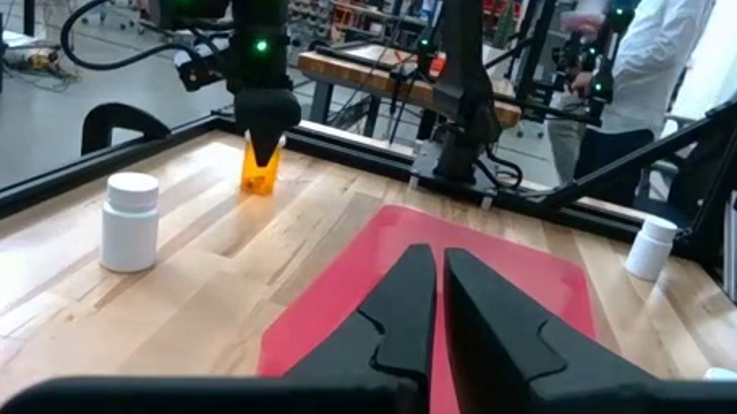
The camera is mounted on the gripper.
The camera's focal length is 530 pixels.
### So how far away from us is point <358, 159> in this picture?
771 millimeters, roughly.

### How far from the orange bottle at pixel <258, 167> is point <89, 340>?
They're about 290 millimeters apart.

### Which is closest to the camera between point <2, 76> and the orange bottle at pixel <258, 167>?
Going with the orange bottle at pixel <258, 167>.

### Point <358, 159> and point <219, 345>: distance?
About 444 millimeters, straight-line.

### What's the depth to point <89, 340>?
Depth: 348 millimeters.

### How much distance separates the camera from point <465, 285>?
Looks like 87 millimeters.

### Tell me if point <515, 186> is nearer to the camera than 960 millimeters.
yes

